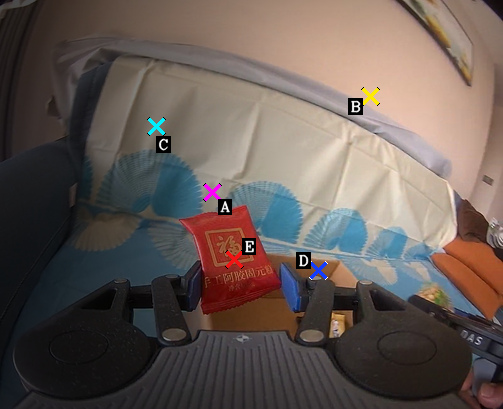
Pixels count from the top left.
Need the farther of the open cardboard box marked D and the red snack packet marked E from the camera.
The open cardboard box.
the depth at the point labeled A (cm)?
Roughly 57.6cm.
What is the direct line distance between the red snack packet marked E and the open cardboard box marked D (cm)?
Roughly 32.9cm.
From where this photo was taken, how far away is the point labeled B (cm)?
Roughly 76.6cm.
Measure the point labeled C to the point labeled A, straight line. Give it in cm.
Roughly 21.5cm.
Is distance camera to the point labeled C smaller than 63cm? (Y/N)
Y.
